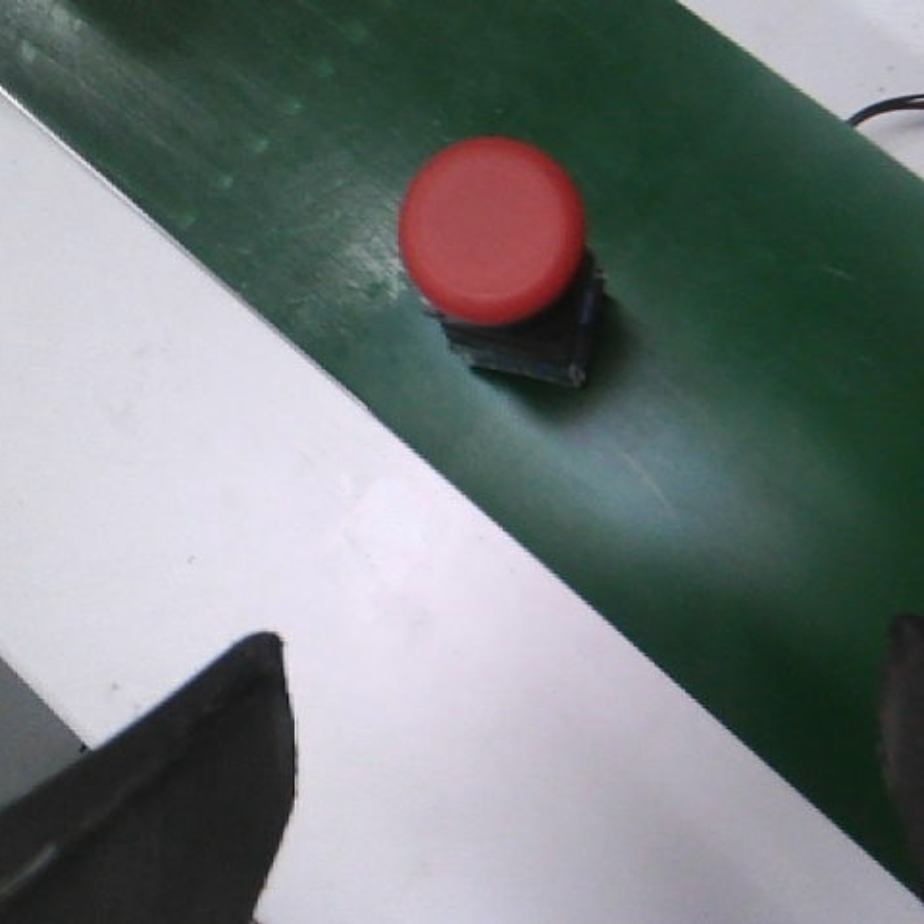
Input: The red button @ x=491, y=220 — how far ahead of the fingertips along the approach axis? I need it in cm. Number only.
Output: 10.1
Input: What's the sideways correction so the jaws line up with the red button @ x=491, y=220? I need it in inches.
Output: left 0.9
